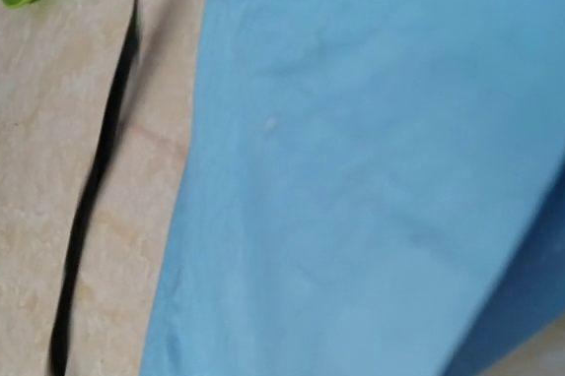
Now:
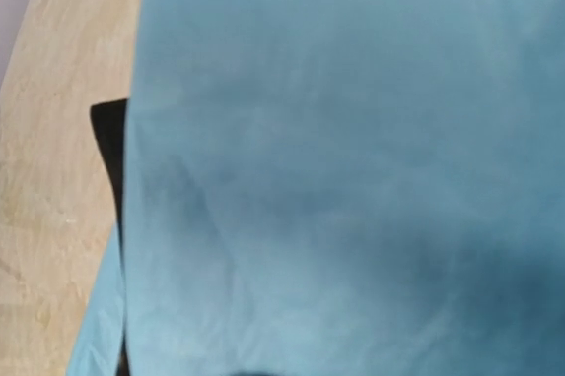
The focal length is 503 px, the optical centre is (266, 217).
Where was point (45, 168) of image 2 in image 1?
[14, 185]
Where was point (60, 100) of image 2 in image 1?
[24, 128]
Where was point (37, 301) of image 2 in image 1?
[19, 292]
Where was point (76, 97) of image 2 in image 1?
[44, 124]
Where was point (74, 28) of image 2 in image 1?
[31, 69]
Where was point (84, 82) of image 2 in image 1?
[52, 111]
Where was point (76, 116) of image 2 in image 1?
[47, 138]
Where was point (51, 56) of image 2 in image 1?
[4, 94]
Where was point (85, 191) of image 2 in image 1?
[68, 192]
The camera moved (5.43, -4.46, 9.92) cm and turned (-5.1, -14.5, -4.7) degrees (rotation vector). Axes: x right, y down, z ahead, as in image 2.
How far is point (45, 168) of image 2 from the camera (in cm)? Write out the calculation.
Same point in image 1: (14, 185)
Lens distortion: too large to triangulate
Estimated depth ≈ 34.9 cm
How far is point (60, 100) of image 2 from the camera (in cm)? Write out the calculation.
Same point in image 1: (24, 128)
Lens distortion: too large to triangulate
Estimated depth ≈ 34.9 cm
